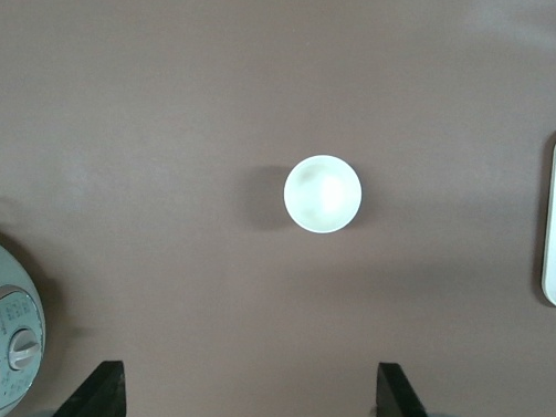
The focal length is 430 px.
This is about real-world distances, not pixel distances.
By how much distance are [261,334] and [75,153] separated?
30.8cm

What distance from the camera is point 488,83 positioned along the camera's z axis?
1.672 ft

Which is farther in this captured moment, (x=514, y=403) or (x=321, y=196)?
(x=514, y=403)

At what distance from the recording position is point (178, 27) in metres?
0.500

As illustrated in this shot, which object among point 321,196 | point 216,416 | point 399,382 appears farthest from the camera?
point 216,416

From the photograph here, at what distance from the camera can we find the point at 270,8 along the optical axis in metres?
0.501

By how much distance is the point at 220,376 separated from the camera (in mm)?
516

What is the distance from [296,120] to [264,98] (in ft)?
0.146

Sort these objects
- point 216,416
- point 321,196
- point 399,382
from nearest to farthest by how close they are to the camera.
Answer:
point 399,382 → point 321,196 → point 216,416

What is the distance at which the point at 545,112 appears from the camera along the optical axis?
51.2 cm

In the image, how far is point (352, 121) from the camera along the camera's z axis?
0.508 meters

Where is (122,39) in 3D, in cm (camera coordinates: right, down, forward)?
(-18.0, -19.5, 49.9)

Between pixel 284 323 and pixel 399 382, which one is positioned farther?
pixel 284 323

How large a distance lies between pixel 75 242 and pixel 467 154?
478 mm

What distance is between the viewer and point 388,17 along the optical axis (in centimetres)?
50.4

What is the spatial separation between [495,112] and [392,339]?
0.299m

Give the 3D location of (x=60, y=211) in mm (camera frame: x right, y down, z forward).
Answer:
(-258, 4, 504)

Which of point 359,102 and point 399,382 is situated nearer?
point 399,382

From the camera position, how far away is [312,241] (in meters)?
0.512

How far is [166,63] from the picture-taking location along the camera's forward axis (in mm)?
501

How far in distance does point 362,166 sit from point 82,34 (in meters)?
0.359

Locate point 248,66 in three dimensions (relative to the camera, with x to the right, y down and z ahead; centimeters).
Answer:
(-3.5, -16.4, 50.3)

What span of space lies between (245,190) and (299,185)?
0.221ft
